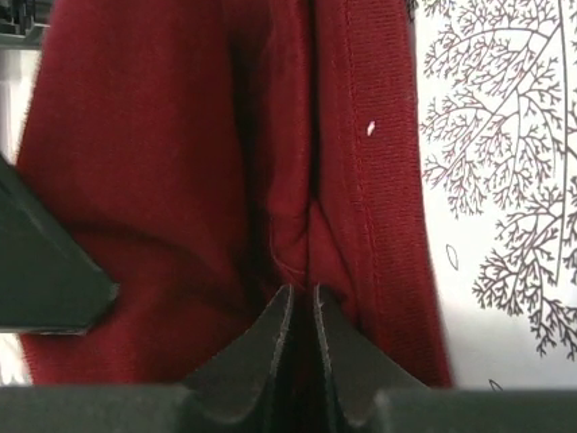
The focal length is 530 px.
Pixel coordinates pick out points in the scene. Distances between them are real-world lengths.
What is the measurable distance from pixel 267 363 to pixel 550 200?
0.181 feet

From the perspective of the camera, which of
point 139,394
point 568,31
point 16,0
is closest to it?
point 139,394

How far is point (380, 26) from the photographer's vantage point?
0.388 feet

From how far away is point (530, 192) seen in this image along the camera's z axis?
0.090 meters

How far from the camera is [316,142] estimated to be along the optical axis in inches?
5.52

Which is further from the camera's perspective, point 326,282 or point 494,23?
point 326,282

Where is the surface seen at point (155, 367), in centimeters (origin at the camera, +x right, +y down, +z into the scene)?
(-3.0, 3.5, 12.2)

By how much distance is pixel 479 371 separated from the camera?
0.102 m

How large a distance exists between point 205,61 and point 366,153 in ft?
0.166

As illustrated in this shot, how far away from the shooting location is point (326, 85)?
0.437 ft

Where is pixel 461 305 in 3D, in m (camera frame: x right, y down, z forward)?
(0.035, 0.018, 0.105)

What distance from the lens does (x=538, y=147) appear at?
0.088 metres

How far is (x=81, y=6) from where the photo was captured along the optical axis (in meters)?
0.123

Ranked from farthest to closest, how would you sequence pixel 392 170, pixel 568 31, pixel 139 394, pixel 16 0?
pixel 16 0, pixel 392 170, pixel 568 31, pixel 139 394

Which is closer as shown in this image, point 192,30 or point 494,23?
point 494,23

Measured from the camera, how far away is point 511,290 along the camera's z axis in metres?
0.094

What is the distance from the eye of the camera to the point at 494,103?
0.315ft

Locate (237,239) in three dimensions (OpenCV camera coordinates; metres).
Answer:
(-0.014, 0.006, 0.148)

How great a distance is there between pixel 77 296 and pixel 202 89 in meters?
0.061

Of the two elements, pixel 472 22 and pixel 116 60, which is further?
pixel 116 60

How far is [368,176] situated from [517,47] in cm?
4.2
